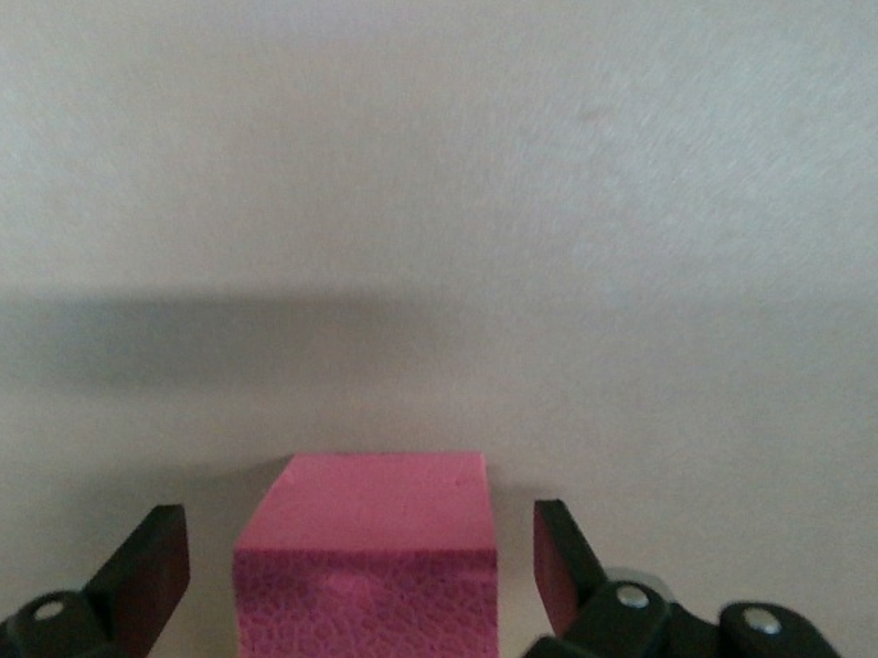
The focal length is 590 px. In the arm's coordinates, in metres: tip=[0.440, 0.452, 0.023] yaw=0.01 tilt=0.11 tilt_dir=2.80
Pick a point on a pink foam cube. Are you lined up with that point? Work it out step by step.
Pink foam cube: pixel (369, 558)
Where the gripper would land: (362, 509)
Gap right in the image: about 0.008 m
Gap up in the image: about 0.006 m (measured parallel to the ground, though from here the point appears below the landing spot)
Image right, in the arm's axes = (cos(yaw), sin(yaw)) = (cos(0.01), sin(0.01)) = (1.000, 0.010)
Image up, in the arm's axes = (-sin(yaw), cos(yaw)) = (-0.010, 1.000)
Move = gap right * image right + gap up * image up = 0.008 * (1.000, 0.010) + 0.006 * (-0.010, 1.000) = (0.008, 0.006) m
Target = tip + move = (0.440, 0.452) + (0.008, 0.006) = (0.448, 0.458) m
Distance to move = sqrt(0.008^2 + 0.006^2) = 0.010 m
Lined up (within 0.02 m)? 0.010 < 0.02, so yes
